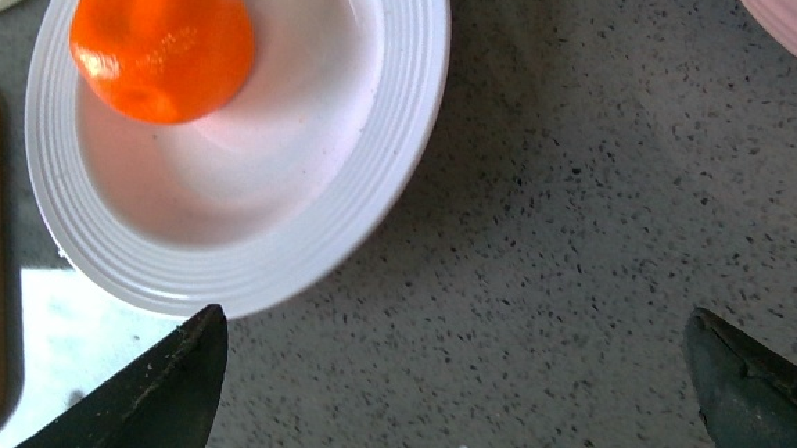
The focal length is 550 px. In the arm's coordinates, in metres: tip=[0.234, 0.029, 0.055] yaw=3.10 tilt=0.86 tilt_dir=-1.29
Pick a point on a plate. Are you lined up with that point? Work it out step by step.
Plate: pixel (233, 207)
Going straight down, the gripper lands at: (536, 342)
Offset right in the picture ≈ -0.131 m
Offset up in the picture ≈ 0.059 m
Picture right, in the arm's axes = (cos(yaw), sin(yaw)) = (cos(3.10), sin(3.10)) = (-0.999, 0.042)
Picture up, in the arm's axes = (-sin(yaw), cos(yaw)) = (-0.042, -0.999)
Move = offset right × picture right + offset up × picture up = -0.131 × (-0.999, 0.042) + 0.059 × (-0.042, -0.999) = (0.128, -0.064) m
Target = tip + move = (0.234, 0.029) + (0.128, -0.064) = (0.362, -0.035) m
Length of the move = √(0.128² + (-0.064)²) = 0.143 m
Lined up (within 0.02 m)? 0.143 ≥ 0.02, so no
